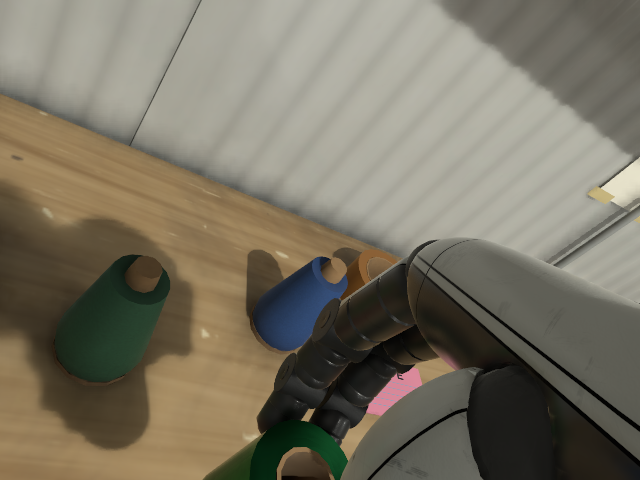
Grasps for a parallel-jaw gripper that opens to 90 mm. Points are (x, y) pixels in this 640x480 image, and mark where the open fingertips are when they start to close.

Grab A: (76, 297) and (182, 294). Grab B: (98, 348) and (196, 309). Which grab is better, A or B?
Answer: A

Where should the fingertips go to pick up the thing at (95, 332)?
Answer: [[82, 275], [171, 322]]

